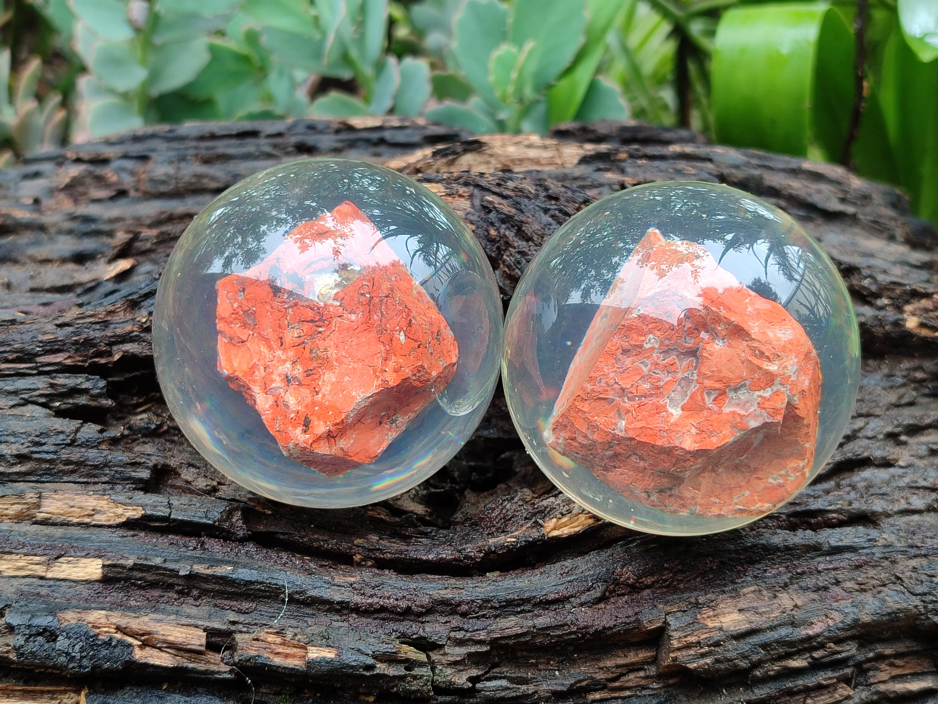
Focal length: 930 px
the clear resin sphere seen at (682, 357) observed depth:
16 cm.
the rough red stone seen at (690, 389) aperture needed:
4 cm.
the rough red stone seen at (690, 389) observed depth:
16 cm.
